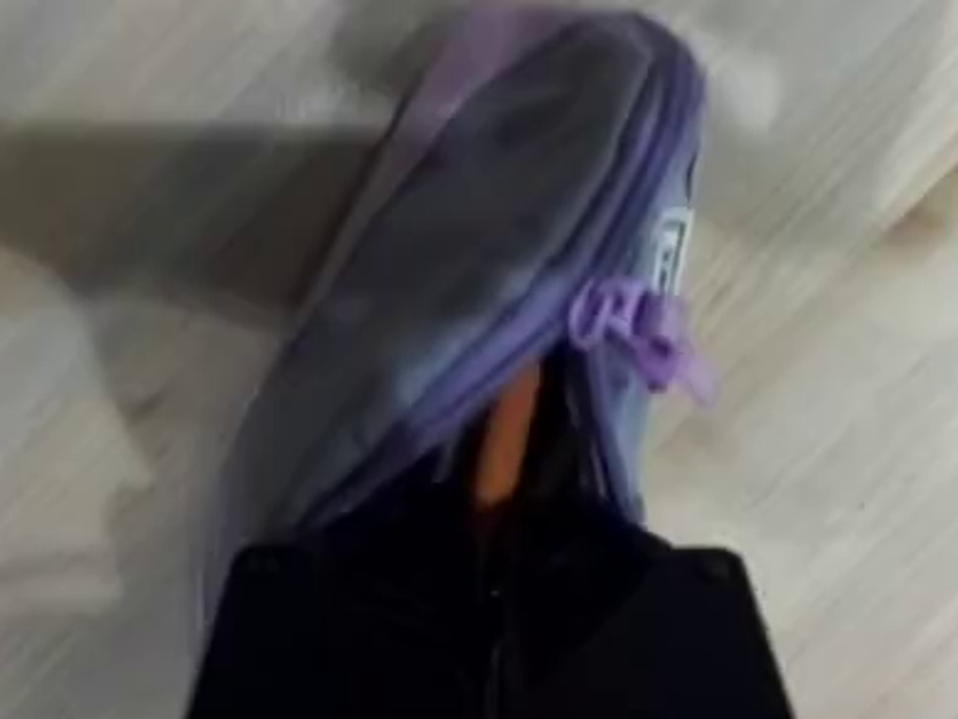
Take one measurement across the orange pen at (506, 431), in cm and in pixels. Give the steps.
Physical size ≈ 3.0 cm
Edge pixels: (486, 515), (523, 367)
Apparent size = √((523 − 486)² + (515 − 367)²) = 153 px
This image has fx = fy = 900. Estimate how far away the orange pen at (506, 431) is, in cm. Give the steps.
Depth = focal length × physical size / apparent size = 900 × 3.0 / 153 = 17.6 cm
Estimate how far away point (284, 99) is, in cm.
23.5
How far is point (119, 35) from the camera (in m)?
0.22
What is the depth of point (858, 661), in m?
0.34
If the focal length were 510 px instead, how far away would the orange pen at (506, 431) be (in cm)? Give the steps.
Depth = focal length × physical size / apparent size = 510 × 3.0 / 153 = 10.0 cm
